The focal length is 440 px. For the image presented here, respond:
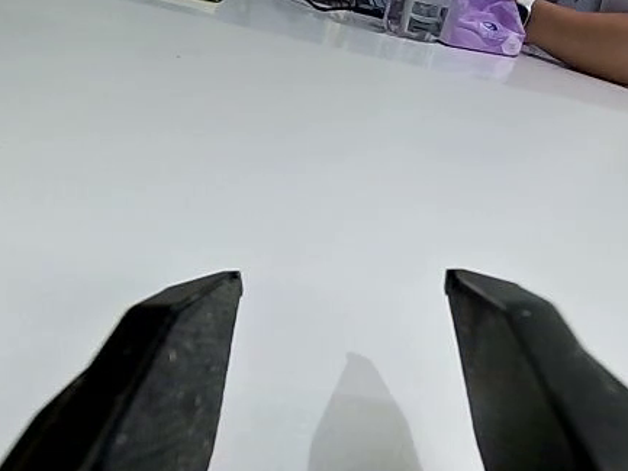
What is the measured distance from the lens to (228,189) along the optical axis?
0.654ft

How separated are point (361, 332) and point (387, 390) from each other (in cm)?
2.2

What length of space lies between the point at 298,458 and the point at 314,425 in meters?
0.010

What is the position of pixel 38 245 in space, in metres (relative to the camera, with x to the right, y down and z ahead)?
(-0.088, 0.004, 0.152)

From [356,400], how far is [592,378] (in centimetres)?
7.1

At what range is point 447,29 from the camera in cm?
67.2

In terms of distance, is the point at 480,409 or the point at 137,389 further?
the point at 480,409

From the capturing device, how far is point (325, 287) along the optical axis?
0.503ft

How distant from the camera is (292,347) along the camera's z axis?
0.129 m

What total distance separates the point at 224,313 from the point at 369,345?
5.4 centimetres

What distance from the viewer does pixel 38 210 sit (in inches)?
6.59

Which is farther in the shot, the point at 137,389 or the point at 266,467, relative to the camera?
the point at 266,467

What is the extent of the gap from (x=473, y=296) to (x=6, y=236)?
0.149 meters

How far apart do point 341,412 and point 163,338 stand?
6.2cm

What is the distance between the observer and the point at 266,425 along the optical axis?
0.354ft

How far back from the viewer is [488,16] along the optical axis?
26.47 inches

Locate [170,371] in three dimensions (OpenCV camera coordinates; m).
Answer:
(-0.022, 0.021, 0.069)

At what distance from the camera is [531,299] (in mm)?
70

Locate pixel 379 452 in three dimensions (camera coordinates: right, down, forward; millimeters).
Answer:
(16, 54, 105)

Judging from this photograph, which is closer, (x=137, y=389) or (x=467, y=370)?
(x=137, y=389)

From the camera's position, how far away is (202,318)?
0.082 metres
